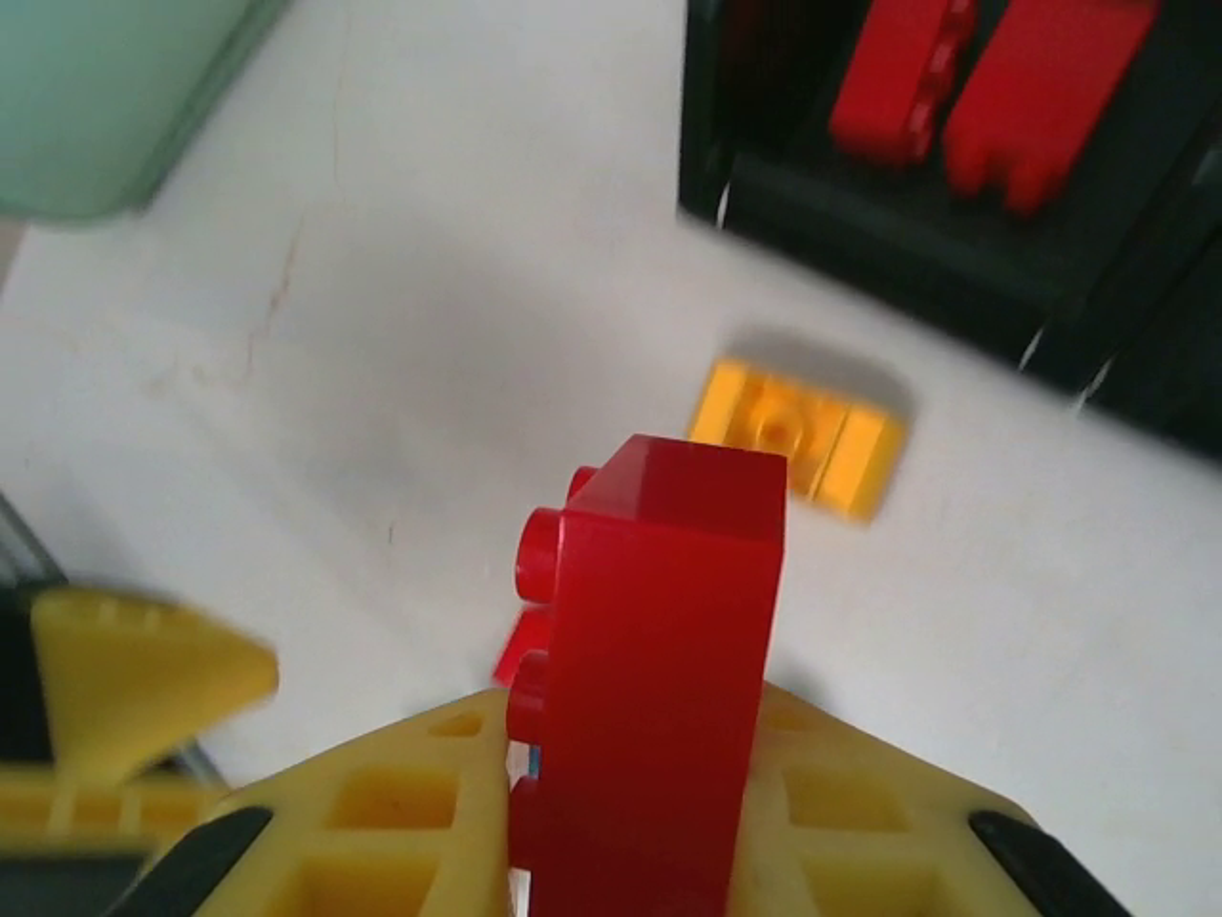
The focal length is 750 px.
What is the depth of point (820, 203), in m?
0.19
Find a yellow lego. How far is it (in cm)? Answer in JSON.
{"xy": [842, 447], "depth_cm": 21.2}
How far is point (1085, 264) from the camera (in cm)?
20.1
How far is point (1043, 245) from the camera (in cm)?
20.5
